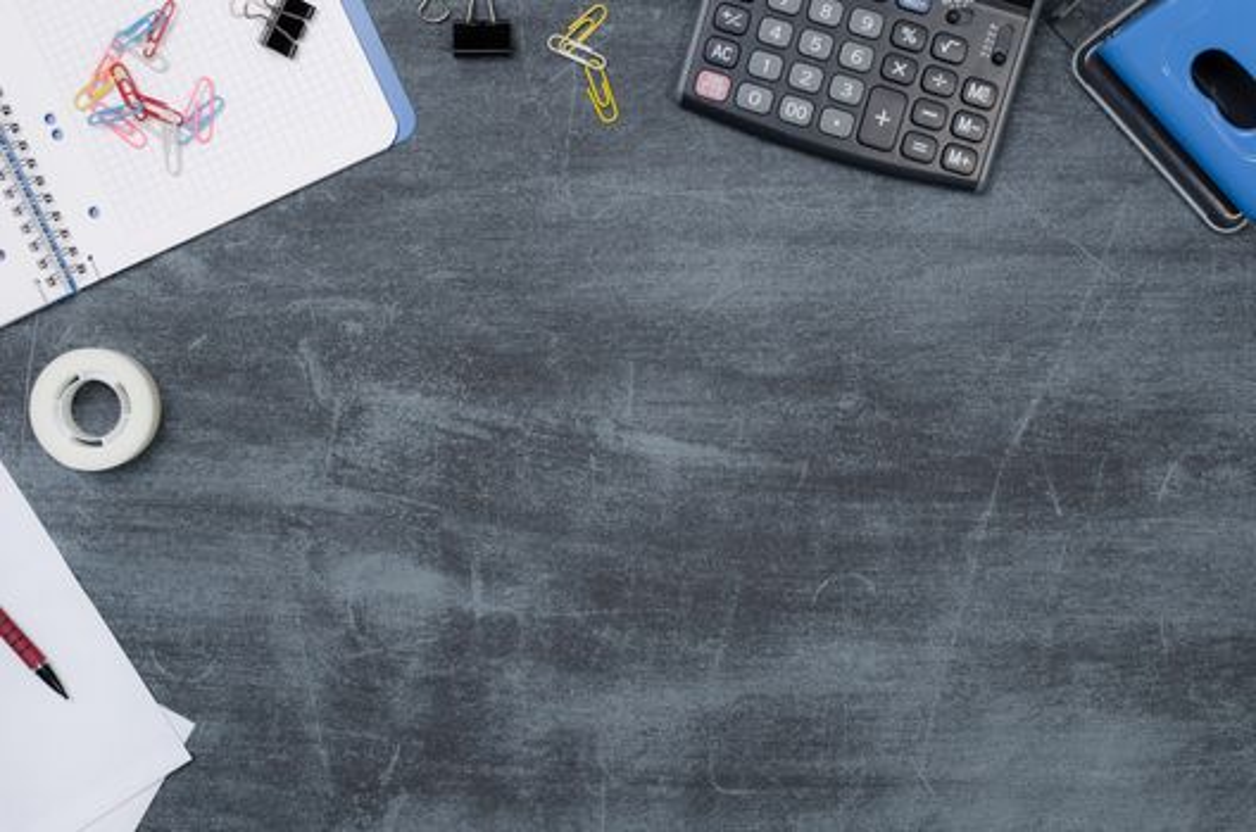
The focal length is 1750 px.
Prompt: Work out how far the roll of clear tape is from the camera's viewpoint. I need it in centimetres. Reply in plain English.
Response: I'd say 75.1 centimeters.

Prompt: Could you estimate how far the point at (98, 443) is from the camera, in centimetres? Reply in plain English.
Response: Approximately 75.5 centimeters.

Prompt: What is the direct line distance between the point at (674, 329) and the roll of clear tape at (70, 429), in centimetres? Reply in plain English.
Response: 26.4 centimeters or so.

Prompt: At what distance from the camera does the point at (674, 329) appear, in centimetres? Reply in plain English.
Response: It's 76.1 centimeters away.

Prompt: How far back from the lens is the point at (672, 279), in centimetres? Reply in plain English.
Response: Roughly 75.9 centimeters.

